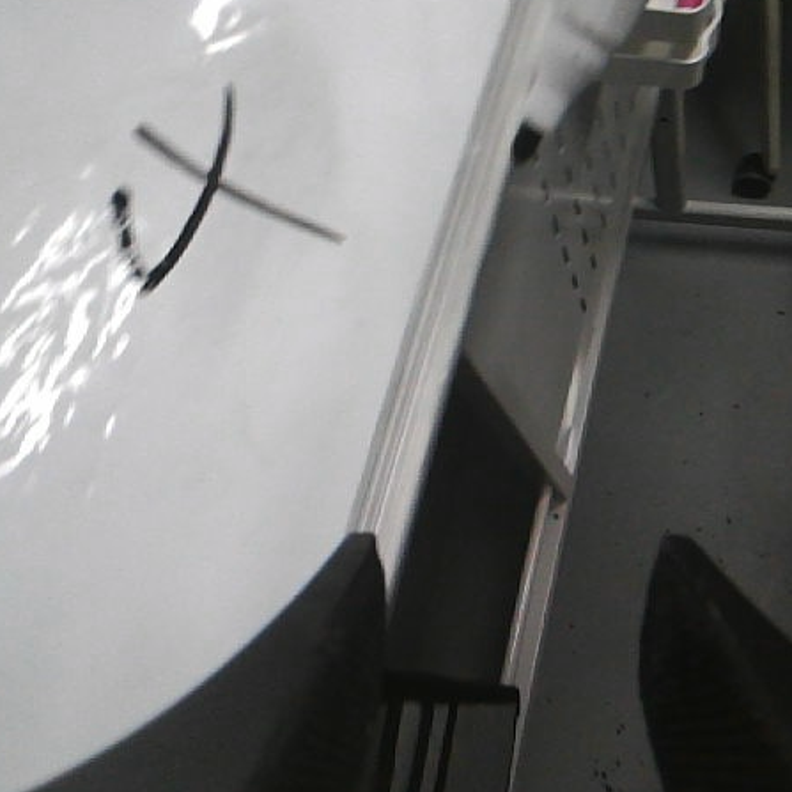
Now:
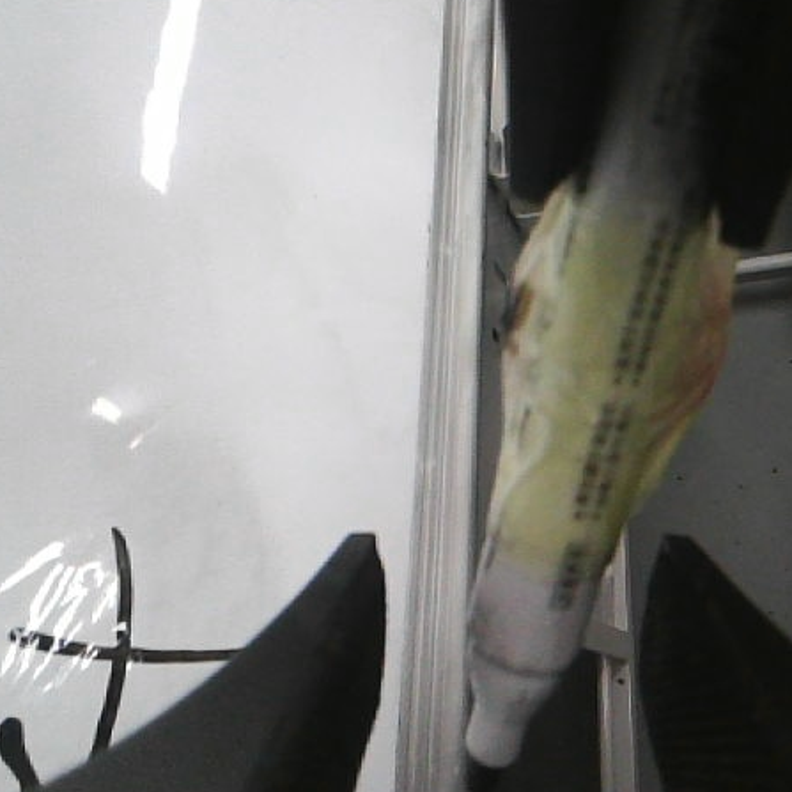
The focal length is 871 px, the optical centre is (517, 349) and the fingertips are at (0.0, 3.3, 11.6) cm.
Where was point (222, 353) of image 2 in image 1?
out of view
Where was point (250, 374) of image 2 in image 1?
[356, 13]
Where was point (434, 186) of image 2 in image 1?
out of view
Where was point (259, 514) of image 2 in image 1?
[338, 124]
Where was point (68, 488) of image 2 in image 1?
[199, 34]
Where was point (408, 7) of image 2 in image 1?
out of view
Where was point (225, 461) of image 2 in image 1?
[322, 72]
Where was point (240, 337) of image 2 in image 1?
out of view
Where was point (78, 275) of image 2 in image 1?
out of view
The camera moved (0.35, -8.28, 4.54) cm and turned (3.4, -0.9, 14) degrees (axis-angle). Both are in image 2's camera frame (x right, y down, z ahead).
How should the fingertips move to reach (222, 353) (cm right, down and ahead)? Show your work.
Same point in image 1: out of view, so can't triangulate
Depth by eye ≈ 24.2 cm
Right of the camera = (x − centre x) × depth ÷ focal length = (222 − 517) × 24.2 ÷ 871 = -8.2 cm
Down from the camera = (y − centre y) × depth ÷ focal length = (353 − 349) × 24.2 ÷ 871 = 0.1 cm
Offset = (right, down, depth) − fingertips = (-8.2, 0.1, 24.2) − (0.0, 3.3, 11.6) = (-8.2, -3.2, 12.6) cm
If I closed now, would that point be between the fingertips? no
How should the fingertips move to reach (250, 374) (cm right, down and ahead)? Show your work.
Same point in image 1: (356, 13)
Lens distortion: small
Without the rotation = (356, 13) rotated by (-3.4, 0.9, -14) degrees = (304, 117)
Disparity in y = 117 − 374 = -257 px
Pixels from centre = 117 − 349 = -232 px
Depth = (focal length × move down − pixels from centre × move ahead) ÷ disparity = (871 × (-8.28) − (-232) × 4.54) ÷ (-257) = (-7211.88 − (-1053.28)) ÷ (-257) = -6158.6 ÷ (-257) = 24.0 cm
Right of the camera = (x − centre x) × depth ÷ focal length = (250 − 517) × 24.0 ÷ 871 = -7.4 cm
Down from the camera = (y − centre y) × depth ÷ focal length = (374 − 349) × 24.0 ÷ 871 = 0.7 cm
Offset = (right, down, depth) − fingertips = (-7.4, 0.7, 24.0) − (0.0, 3.3, 11.6) = (-7.4, -2.6, 12.4) cm
If I closed now, would that point be between the fingertips? no
